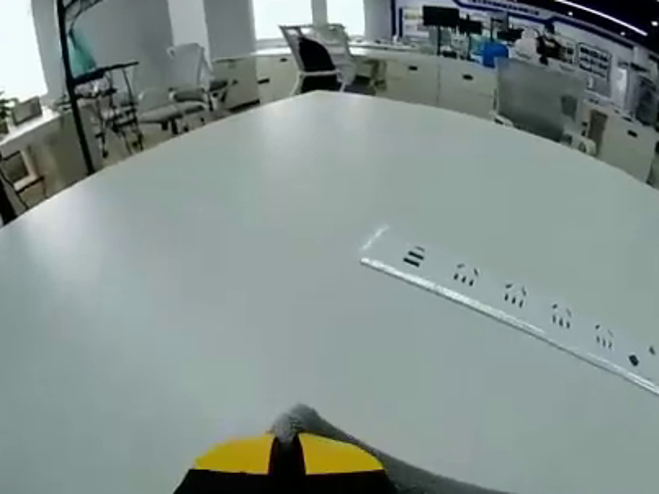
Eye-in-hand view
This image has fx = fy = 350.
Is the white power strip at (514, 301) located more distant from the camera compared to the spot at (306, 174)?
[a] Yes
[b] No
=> b
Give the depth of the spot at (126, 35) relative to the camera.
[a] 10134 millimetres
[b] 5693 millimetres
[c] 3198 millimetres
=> c
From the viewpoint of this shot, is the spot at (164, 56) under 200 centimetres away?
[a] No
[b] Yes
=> a
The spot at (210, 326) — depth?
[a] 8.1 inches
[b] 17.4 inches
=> a
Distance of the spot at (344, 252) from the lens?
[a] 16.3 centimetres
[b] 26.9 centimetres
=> b
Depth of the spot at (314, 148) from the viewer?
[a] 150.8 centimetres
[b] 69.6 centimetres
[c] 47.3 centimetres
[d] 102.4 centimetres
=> c
